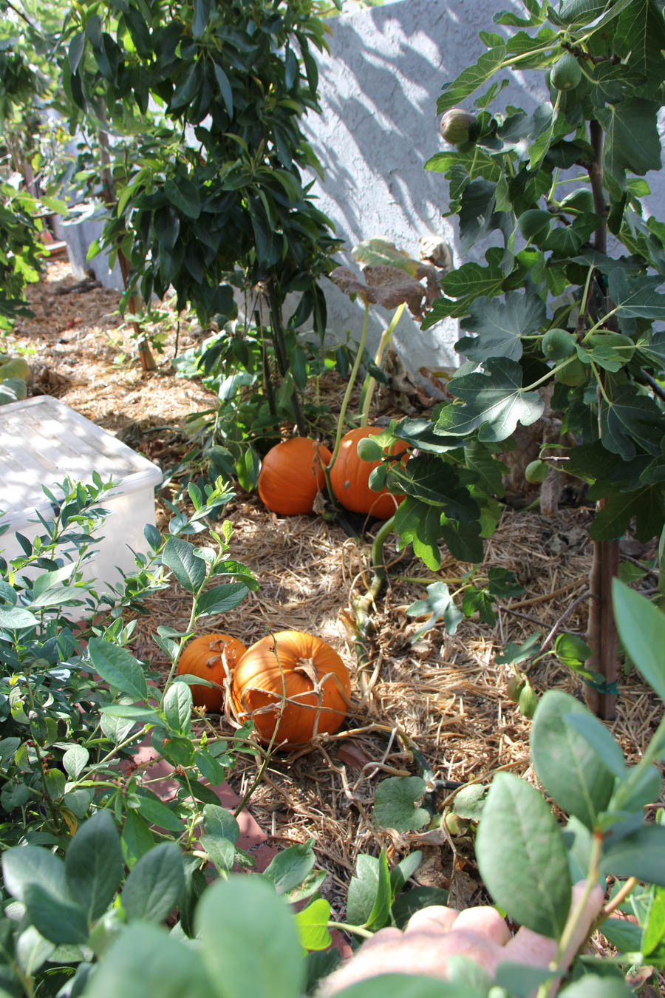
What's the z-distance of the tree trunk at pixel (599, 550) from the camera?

1.68 meters

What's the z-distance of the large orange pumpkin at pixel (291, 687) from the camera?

1.89 meters

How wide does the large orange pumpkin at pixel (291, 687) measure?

0.25 meters

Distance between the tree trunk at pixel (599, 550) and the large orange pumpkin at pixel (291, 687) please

0.70 meters

